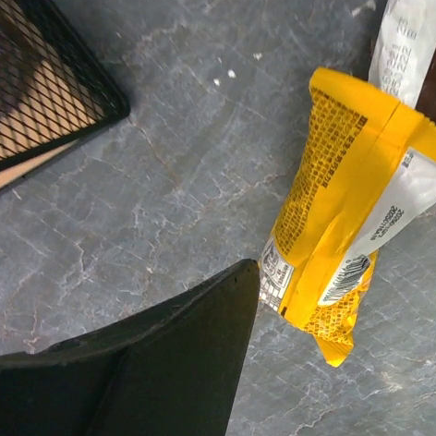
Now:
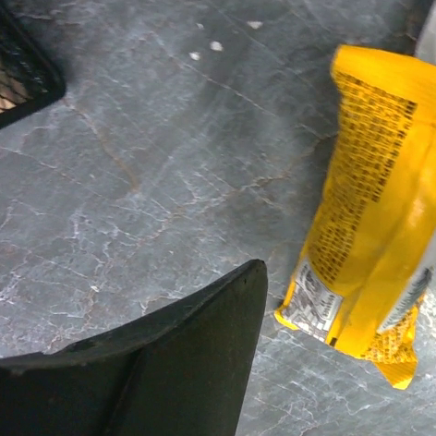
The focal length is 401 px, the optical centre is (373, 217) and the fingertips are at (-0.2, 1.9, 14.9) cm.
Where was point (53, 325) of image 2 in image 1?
[119, 301]
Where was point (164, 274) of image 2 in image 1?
[200, 258]
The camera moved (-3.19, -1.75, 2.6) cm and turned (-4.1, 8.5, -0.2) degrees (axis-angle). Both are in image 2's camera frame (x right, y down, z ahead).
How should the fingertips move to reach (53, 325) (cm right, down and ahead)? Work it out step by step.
Same point in image 1: (119, 301)
Lens distortion: small
Corrected for the turn = (119, 301) rotated by (4.1, -8.5, 0.2) degrees = (30, 278)
Shift in y = 278 − 325 = -47 px
Pixels from centre = 278 − 217 = 61 px
Depth = (focal length × move down − pixels from centre × move ahead) ÷ shift = (401 × (-1.75) − 61 × 2.6) ÷ (-47) = (-701.75 − 158.6) ÷ (-47) = -860.35 ÷ (-47) = 18.3 cm
Right of the camera ≈ -14.9 cm
Down from the camera ≈ 5.0 cm
Offset = (right, down, depth) − fingertips = (-14.9, 5.0, 18.3) − (-0.2, 1.9, 14.9) = (-14.7, 3.1, 3.4) cm
Would closing now pinch that exact spot? no
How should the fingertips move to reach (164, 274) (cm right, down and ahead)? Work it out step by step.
Same point in image 1: (200, 258)
Lens distortion: small
Corrected for the turn = (200, 258) rotated by (4.1, -8.5, 0.2) degrees = (125, 230)
Shift in y = 230 − 274 = -44 px
Pixels from centre = 230 − 217 = 13 px
Depth = (focal length × move down − pixels from centre × move ahead) ÷ shift = (401 × (-1.75) − 13 × 2.6) ÷ (-44) = (-701.75 − 33.8) ÷ (-44) = -735.55 ÷ (-44) = 16.7 cm
Right of the camera = (x − centre x) × depth ÷ focal length = (164 − 373) × 16.7 ÷ 401 = -8.7 cm
Down from the camera = (y − centre y) × depth ÷ focal length = (274 − 217) × 16.7 ÷ 401 = 2.4 cm
Offset = (right, down, depth) − fingertips = (-8.7, 2.4, 16.7) − (-0.2, 1.9, 14.9) = (-8.5, 0.5, 1.8) cm
Would closing now pinch that exact spot? no
